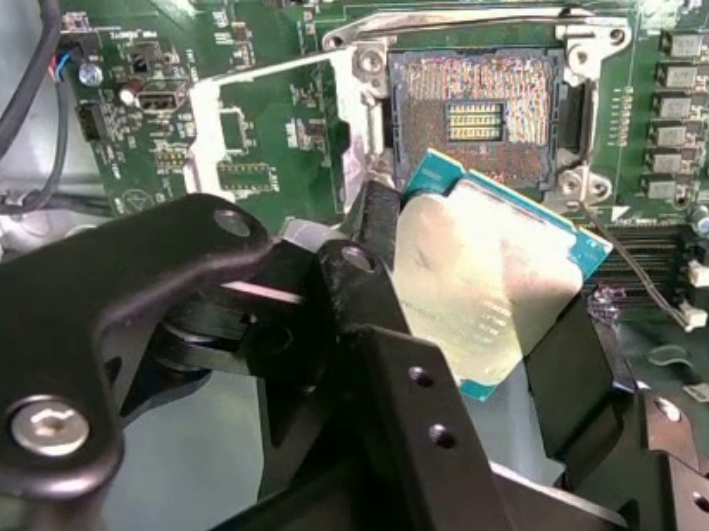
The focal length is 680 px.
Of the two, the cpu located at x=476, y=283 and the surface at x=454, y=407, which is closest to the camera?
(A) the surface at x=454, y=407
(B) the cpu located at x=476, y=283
A
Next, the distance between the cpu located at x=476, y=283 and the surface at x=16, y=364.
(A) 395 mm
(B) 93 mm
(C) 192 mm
B
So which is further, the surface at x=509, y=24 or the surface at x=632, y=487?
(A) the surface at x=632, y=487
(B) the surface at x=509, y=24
B
